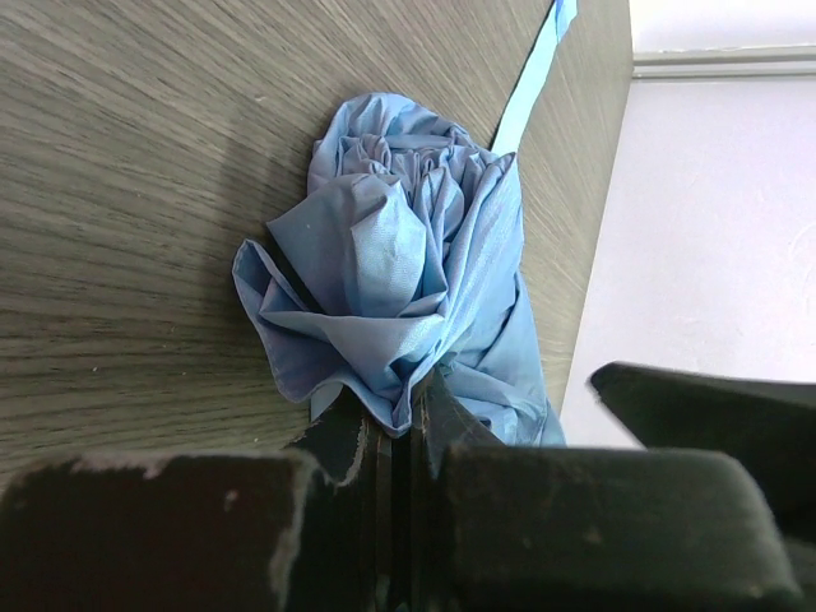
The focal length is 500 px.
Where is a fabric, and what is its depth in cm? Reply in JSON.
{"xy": [403, 241], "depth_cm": 10.9}
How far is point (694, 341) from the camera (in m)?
0.65
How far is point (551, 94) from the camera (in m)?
0.36
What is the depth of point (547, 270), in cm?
44.2
